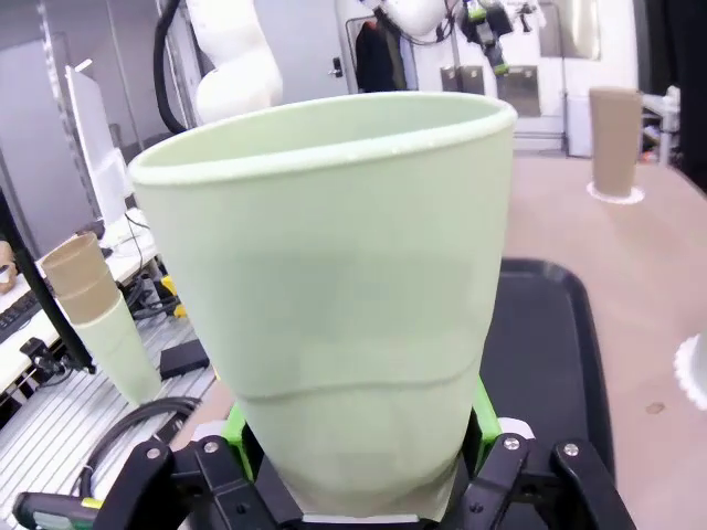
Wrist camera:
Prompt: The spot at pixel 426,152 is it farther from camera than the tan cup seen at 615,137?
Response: no

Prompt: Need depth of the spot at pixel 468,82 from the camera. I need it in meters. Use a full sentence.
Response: Looking through the camera, the spot at pixel 468,82 is about 3.21 m away.

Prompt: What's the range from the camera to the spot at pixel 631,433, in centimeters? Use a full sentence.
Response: Seen from the camera, the spot at pixel 631,433 lies at a depth of 21 cm.

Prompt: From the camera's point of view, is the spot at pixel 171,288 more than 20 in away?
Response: yes

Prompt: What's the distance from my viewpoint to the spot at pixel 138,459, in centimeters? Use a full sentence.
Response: The estimated depth of the spot at pixel 138,459 from the camera is 9 cm.

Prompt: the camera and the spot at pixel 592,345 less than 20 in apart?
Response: yes

